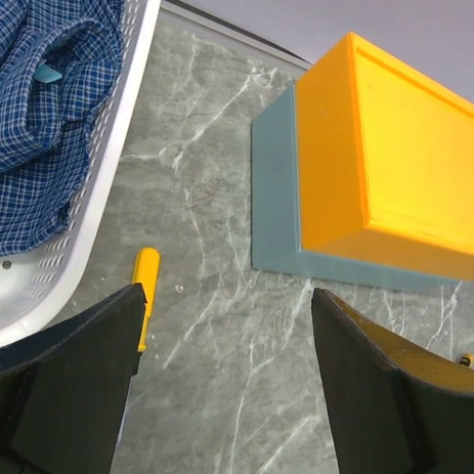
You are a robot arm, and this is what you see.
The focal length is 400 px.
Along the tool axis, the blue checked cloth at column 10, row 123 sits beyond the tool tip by 12.1cm.
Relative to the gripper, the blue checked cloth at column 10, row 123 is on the left.
